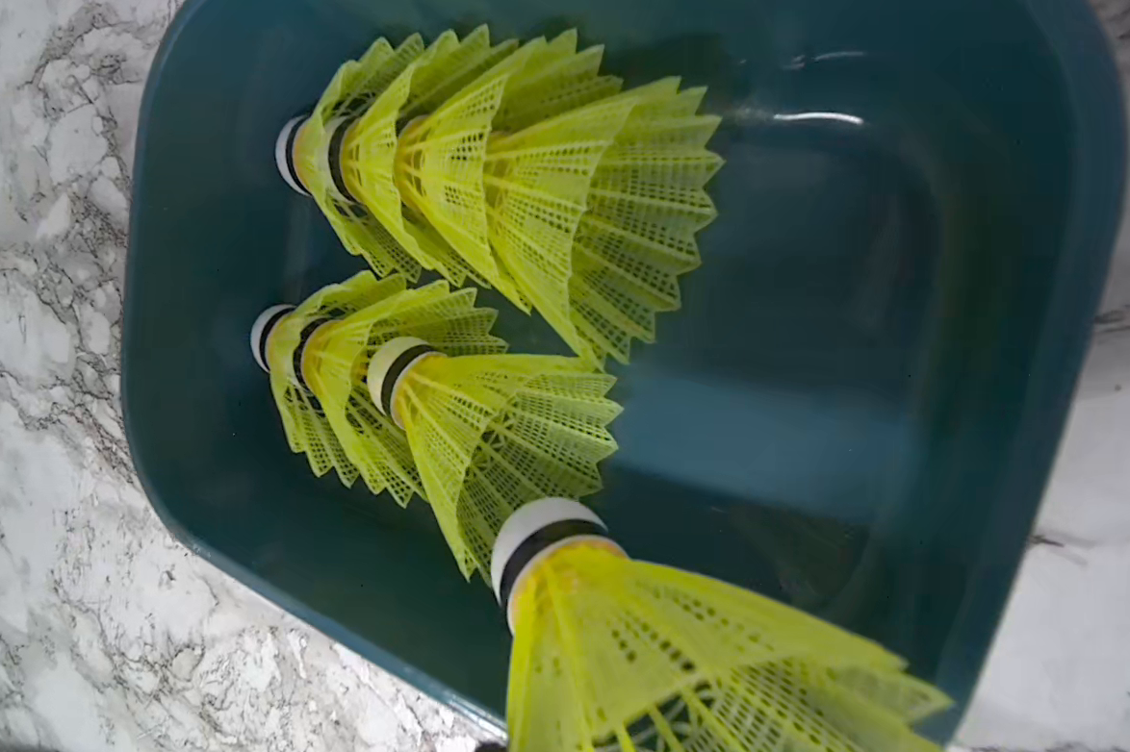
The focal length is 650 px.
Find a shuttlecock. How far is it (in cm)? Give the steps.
Position in the image: (506, 418)
Edges: (415, 465), (593, 372)
Size in the image = sqrt((593 - 415)^2 + (465 - 372)^2) = 201 px
Real size: about 5.4 cm
Depth = focal length * real size / size in the image = 650 * 5.4 / 201 = 17.5 cm
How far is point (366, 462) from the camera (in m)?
0.194
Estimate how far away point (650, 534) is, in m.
0.194
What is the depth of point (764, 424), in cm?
17.6
